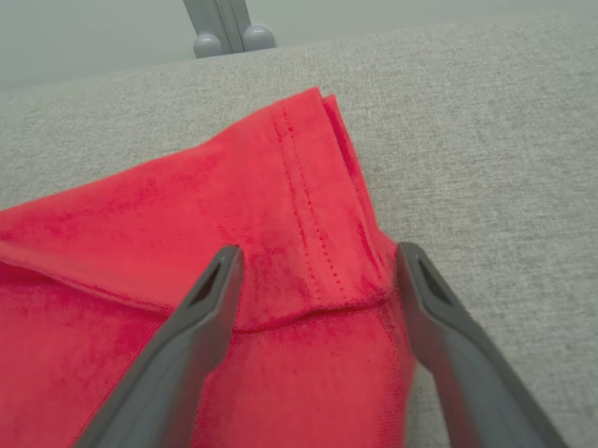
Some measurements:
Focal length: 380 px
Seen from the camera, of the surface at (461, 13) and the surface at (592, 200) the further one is the surface at (461, 13).
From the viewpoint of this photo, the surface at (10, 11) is 472 mm away.
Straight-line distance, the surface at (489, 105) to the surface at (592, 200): 58 mm.
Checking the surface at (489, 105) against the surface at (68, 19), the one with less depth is the surface at (489, 105).
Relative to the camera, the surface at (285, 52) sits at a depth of 220 mm.
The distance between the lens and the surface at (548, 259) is 114 mm.
